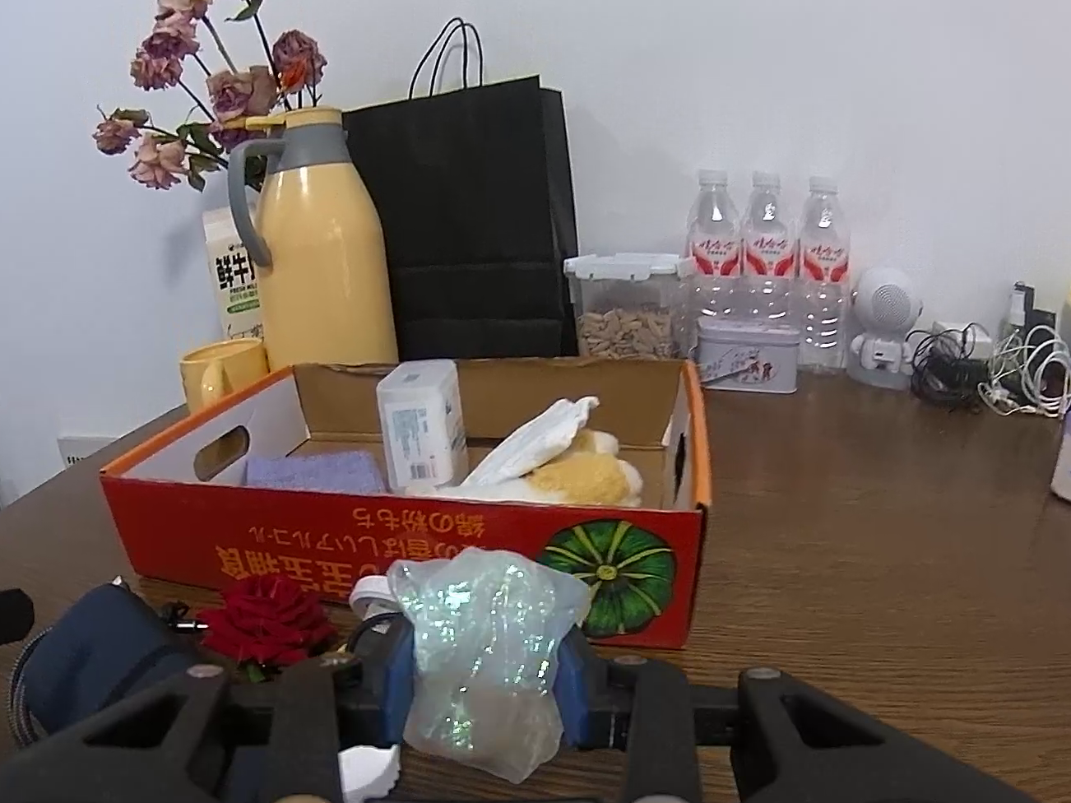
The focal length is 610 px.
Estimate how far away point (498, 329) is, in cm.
66.3
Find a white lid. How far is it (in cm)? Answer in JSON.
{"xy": [368, 771], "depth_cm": 19.2}
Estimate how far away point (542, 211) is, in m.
0.59
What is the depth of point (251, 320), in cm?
70.0
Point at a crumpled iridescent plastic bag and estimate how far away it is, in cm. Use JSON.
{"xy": [484, 652], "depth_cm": 13.2}
